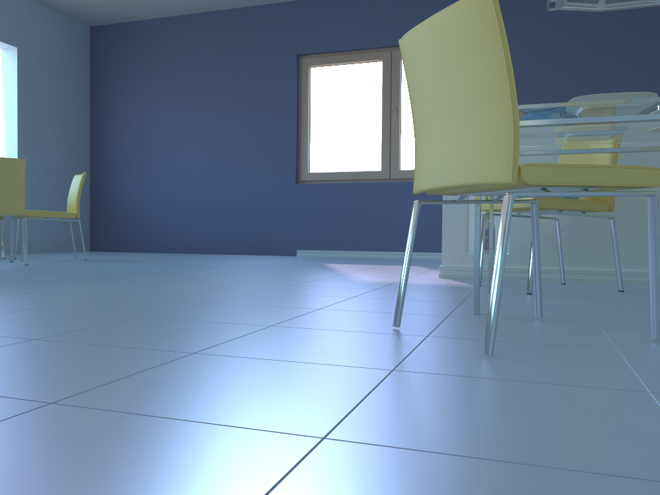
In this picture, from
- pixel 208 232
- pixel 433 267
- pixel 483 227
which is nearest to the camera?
pixel 483 227

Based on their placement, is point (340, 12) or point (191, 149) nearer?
point (340, 12)

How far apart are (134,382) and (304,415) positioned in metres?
0.31

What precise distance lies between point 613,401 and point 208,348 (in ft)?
2.40

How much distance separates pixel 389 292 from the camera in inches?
91.8

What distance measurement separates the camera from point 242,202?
5.96 m

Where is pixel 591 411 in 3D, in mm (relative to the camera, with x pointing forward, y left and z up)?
(776, -346, -217)

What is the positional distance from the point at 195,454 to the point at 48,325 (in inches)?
39.1

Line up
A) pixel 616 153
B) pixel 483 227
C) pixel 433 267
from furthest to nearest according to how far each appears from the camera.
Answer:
pixel 433 267 → pixel 483 227 → pixel 616 153

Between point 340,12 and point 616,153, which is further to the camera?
point 340,12

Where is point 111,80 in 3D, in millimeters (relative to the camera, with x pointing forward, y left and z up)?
(6449, 2399, 1835)

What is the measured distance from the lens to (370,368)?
1.01m

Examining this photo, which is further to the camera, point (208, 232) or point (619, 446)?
point (208, 232)

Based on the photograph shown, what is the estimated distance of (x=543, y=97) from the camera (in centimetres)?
502

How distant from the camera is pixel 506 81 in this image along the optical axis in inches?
44.0

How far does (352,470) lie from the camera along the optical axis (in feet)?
1.88

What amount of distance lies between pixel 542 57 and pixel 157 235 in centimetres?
417

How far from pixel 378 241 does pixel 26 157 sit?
353 centimetres

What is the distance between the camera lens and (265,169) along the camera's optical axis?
5.87 metres

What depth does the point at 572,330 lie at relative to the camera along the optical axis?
1.43 meters

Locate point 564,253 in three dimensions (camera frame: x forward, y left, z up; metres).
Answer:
(2.94, -1.17, -0.03)

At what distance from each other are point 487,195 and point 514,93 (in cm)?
37

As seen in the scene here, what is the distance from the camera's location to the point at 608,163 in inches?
95.1
